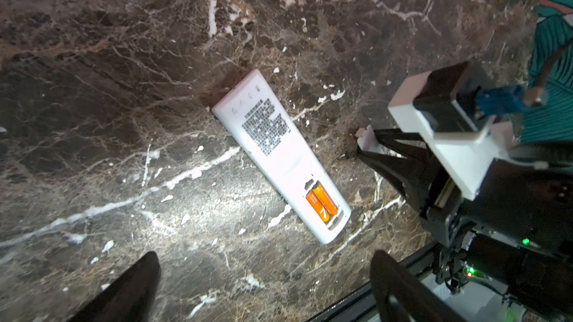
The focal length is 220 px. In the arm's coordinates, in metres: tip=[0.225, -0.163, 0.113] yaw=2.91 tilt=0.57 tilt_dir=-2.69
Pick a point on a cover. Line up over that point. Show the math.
Cover: at (371, 141)
Spot straight below the gripper: (207, 189)
Offset right in the picture: about 0.191 m
Offset up in the picture: about 0.028 m
Picture right, in the arm's axes = (cos(yaw), sin(yaw)) = (cos(2.91), sin(2.91)) = (-0.973, 0.230)
Picture up, in the arm's axes = (-sin(yaw), cos(yaw)) = (-0.230, -0.973)
Move = offset right * picture right + offset up * picture up = 0.191 * (-0.973, 0.230) + 0.028 * (-0.230, -0.973) = (-0.192, 0.017) m
New position = tip + move = (0.225, -0.163) + (-0.192, 0.017) = (0.033, -0.146) m
Length of the move = sqrt((-0.192)^2 + 0.017^2) = 0.193 m
Lined up before moving (within 0.02 m)? 0.193 >= 0.02, so no
